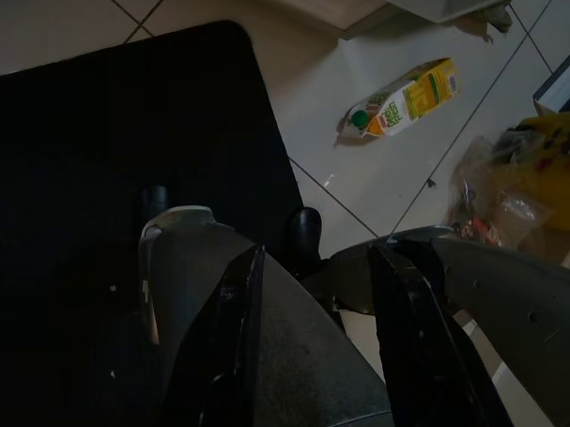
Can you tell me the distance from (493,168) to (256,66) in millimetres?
559

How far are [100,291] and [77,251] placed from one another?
7.0 centimetres

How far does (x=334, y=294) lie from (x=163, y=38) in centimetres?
47.0

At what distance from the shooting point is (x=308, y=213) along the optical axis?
688 mm

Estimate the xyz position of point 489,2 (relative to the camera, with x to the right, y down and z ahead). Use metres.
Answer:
(0.172, -0.177, 0.309)

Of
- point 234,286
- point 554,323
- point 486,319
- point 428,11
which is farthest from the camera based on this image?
point 428,11

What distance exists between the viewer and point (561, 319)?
0.21 meters

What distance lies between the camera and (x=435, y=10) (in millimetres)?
354

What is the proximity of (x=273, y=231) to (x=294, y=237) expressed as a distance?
4.3 centimetres

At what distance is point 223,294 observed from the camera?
0.09 m

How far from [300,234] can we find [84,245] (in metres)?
0.35

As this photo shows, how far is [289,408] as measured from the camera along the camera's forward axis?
100 mm

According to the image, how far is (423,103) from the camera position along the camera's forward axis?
2.212 feet

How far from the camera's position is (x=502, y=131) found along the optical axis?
0.85 m

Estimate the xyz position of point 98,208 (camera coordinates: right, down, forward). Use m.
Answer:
(-0.277, -0.007, 0.560)

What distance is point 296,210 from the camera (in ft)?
2.27

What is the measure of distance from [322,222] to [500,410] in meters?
0.66

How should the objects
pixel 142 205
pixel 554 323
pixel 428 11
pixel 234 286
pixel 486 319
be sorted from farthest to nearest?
pixel 142 205 → pixel 428 11 → pixel 486 319 → pixel 554 323 → pixel 234 286

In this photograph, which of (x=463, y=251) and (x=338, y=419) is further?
(x=463, y=251)

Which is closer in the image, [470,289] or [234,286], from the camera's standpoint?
[234,286]

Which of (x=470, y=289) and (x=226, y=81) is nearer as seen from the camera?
(x=470, y=289)

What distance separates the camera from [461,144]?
0.81m

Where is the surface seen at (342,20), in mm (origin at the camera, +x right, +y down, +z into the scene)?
(89, -299, 575)
